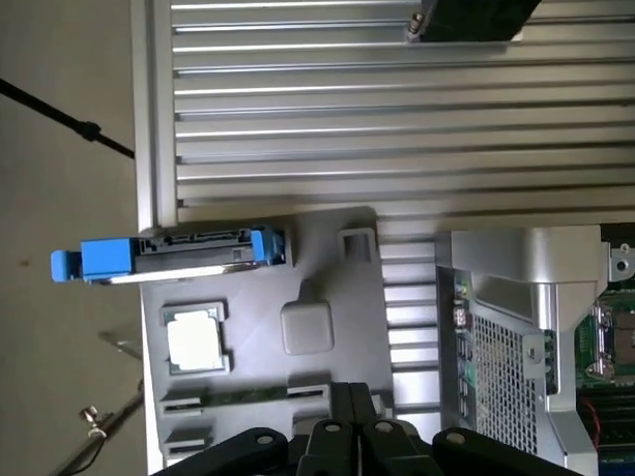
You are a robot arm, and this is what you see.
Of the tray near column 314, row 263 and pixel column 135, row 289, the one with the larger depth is pixel column 135, row 289.
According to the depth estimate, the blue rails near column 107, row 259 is 21.5 cm from the camera.
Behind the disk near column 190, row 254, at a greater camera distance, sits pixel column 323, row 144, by 15.8 cm.
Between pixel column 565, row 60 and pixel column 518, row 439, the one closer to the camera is pixel column 518, row 439.
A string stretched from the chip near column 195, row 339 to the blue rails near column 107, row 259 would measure 16.0 cm.
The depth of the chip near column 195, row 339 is 35.4 cm.
